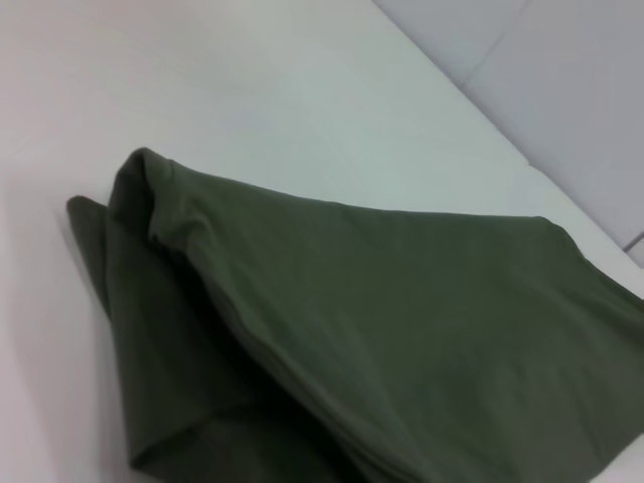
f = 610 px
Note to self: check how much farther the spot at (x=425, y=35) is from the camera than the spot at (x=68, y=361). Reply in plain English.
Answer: Relative to the camera, the spot at (x=425, y=35) is deeper than the spot at (x=68, y=361) by 85.8 cm.
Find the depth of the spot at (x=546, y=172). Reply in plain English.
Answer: The range from the camera to the spot at (x=546, y=172) is 93.5 cm.
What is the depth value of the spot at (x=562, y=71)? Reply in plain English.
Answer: The spot at (x=562, y=71) sits 92.1 cm from the camera.
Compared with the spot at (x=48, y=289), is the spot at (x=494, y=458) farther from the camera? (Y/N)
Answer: Y
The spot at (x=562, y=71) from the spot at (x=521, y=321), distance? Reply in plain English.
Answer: Measured in 3D, the distance from the spot at (x=562, y=71) to the spot at (x=521, y=321) is 60.6 cm.
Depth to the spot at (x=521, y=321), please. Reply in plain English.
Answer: Measured from the camera, the spot at (x=521, y=321) is 45.0 cm away.
